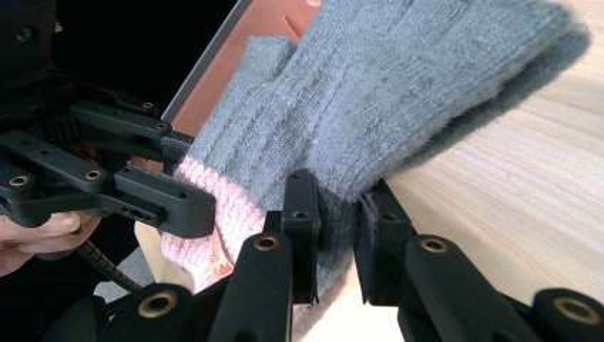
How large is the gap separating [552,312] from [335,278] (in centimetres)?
5.0

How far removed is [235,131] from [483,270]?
7.33 inches

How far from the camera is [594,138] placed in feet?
0.643

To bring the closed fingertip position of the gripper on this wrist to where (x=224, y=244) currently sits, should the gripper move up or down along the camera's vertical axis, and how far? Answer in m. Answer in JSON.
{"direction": "down", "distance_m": 0.025}

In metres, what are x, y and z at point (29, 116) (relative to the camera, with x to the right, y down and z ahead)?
(-0.124, -0.025, 0.139)

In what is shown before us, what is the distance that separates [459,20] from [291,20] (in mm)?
318

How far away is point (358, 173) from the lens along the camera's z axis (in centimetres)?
8.7

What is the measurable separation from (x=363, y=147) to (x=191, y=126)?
30.6 centimetres

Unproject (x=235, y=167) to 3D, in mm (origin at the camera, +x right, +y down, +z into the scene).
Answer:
(-27, -1, 129)

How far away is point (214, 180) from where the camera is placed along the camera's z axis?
5.38 inches

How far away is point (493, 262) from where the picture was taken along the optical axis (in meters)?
0.202

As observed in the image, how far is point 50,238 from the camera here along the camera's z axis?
0.166 metres

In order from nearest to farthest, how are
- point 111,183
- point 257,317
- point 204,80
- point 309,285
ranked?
1. point 257,317
2. point 309,285
3. point 111,183
4. point 204,80

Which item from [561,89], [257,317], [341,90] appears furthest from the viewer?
[561,89]

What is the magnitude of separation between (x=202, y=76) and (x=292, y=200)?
0.991ft

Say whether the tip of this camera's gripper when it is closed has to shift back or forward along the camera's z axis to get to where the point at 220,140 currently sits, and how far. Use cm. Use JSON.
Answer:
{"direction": "forward", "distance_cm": 1.9}

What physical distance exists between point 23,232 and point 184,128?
0.214 metres

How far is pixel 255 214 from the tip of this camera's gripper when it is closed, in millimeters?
34

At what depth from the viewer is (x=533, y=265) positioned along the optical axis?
0.625ft

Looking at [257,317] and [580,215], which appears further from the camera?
[580,215]

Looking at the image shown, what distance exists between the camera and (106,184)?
121 mm

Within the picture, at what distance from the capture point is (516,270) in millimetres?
194

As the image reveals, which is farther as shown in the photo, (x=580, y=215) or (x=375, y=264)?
(x=580, y=215)

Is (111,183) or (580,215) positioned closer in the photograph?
(111,183)

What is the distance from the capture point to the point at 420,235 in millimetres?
71

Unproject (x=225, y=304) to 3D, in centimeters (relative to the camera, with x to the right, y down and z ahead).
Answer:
(-1.2, 2.2, 5.1)

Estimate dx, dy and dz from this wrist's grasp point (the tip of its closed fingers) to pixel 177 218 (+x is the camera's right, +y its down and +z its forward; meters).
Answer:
(-0.059, 0.013, 0.012)
